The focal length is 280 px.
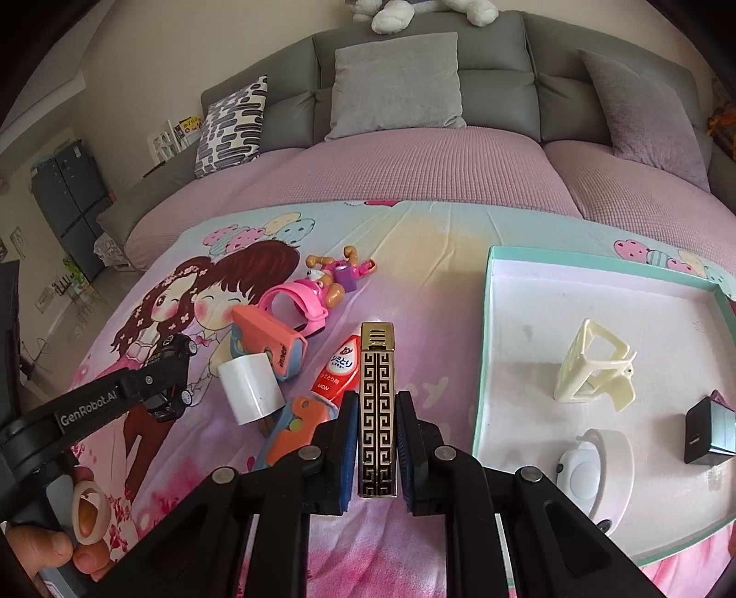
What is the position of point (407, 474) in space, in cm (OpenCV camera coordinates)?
(1.0, 4.4, 7.6)

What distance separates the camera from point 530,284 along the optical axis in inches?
8.36

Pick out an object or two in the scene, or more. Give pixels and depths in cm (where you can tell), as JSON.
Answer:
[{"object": "gold patterned lighter", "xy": [377, 405], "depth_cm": 11.2}, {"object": "teal-rimmed tray", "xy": [489, 350]}, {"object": "white gadget", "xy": [594, 474], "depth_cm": 11.2}, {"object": "cream clip", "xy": [594, 364], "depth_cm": 11.1}, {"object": "black box", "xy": [709, 428]}]

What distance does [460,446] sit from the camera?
15.3 cm

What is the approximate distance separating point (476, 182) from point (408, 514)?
16.68 inches

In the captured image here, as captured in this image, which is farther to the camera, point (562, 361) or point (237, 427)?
point (237, 427)

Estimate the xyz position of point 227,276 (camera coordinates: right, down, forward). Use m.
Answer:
(-0.181, -0.060, 0.314)

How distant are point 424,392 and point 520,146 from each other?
640mm

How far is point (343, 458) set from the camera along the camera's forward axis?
7.7 cm

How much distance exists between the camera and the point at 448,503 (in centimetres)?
6.4

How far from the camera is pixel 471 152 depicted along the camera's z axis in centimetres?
45.0

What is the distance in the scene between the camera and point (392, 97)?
22.80 inches

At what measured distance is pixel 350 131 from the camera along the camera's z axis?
66.1 cm

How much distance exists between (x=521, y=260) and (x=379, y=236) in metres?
0.15

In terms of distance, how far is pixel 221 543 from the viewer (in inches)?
1.63

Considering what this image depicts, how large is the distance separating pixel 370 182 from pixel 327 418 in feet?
1.28

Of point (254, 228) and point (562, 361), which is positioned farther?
point (254, 228)

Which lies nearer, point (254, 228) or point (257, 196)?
point (254, 228)
